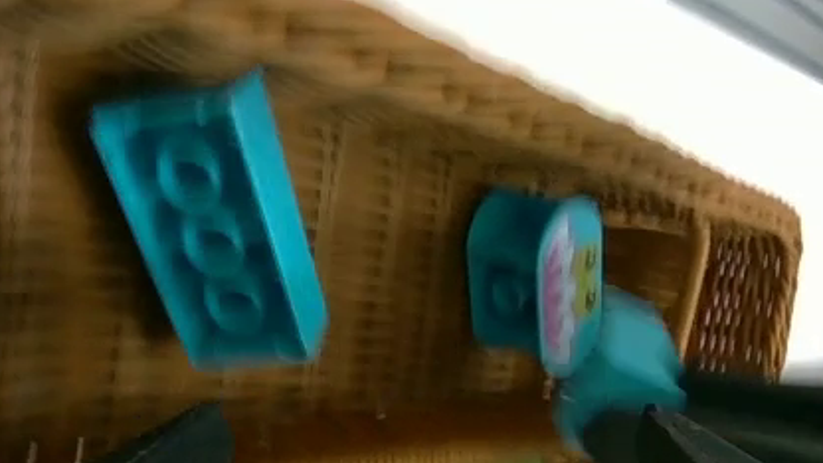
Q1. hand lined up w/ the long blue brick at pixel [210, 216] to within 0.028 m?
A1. no

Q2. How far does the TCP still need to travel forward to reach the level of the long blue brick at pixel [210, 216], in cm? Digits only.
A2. 4.2

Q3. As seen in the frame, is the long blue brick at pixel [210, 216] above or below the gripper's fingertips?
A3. above

